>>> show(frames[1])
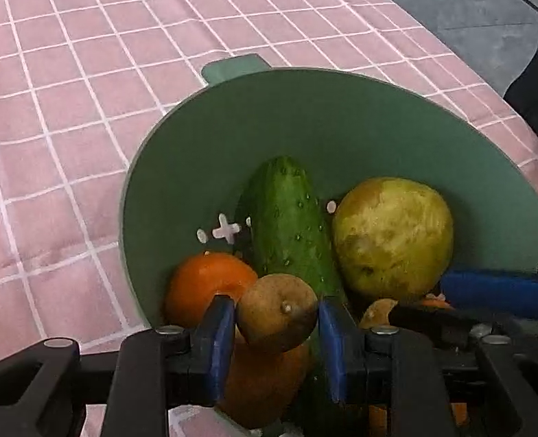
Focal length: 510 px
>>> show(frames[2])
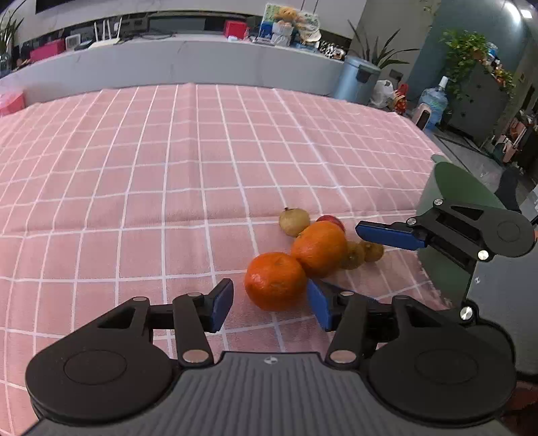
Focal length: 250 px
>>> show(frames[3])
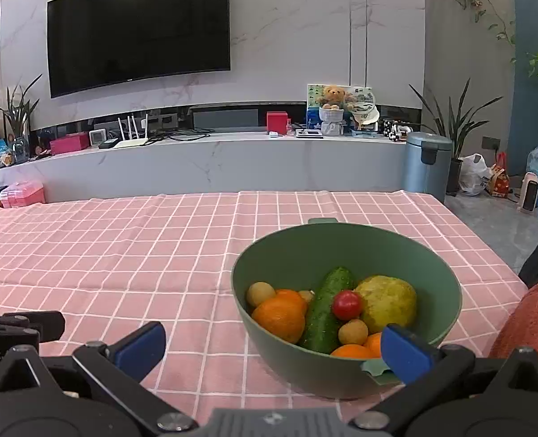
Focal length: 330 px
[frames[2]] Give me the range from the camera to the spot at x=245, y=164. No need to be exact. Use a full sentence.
From where the picture was taken, the spot at x=245, y=164 is about 29 centimetres away.
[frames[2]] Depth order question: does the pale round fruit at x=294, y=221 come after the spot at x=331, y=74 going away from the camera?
no
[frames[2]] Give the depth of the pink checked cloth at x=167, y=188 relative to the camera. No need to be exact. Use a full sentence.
The distance from the camera to the pink checked cloth at x=167, y=188 comes out to 24 centimetres.
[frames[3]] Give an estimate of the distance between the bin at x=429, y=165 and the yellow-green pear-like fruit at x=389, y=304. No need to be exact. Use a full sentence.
From the bin at x=429, y=165 to the yellow-green pear-like fruit at x=389, y=304 it is 143 centimetres.
